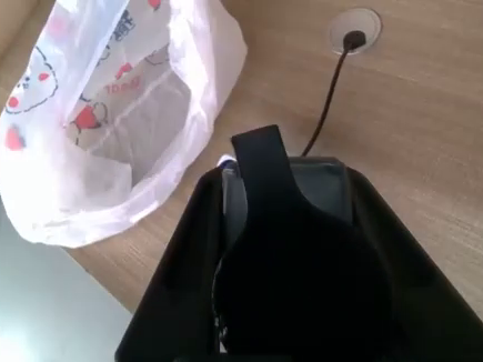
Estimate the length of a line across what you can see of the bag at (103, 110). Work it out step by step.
Real span: about 20.5 cm
Endpoints: (25, 71), (195, 156)
Span in pixels = sqrt((195 - 25)^2 + (156 - 71)^2) = 190 px
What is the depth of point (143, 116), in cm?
47.8
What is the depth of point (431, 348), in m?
0.066
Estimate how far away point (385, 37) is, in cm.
38.6
